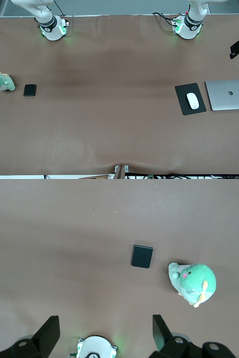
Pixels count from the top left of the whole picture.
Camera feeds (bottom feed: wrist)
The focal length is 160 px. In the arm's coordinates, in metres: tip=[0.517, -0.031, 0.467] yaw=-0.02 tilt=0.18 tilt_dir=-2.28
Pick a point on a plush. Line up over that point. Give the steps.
Plush: pixel (193, 282)
Spot straight below the gripper: (126, 245)
Offset right in the image ≈ 0.201 m
Offset up in the image ≈ -0.082 m
Image right, in the arm's axes = (cos(yaw), sin(yaw)) = (cos(-0.02), sin(-0.02)) = (1.000, -0.020)
Image up, in the arm's axes = (-sin(yaw), cos(yaw)) = (0.020, 1.000)
Move = offset right * image right + offset up * image up = 0.201 * (1.000, -0.020) + (-0.082) * (0.020, 1.000) = (0.199, -0.086) m
Goal = tip + move = (0.517, -0.031) + (0.199, -0.086) = (0.716, -0.117) m
Length of the move = sqrt(0.199^2 + (-0.086)^2) = 0.217 m
Lined up already (within 0.02 m)? 0.217 >= 0.02, so no
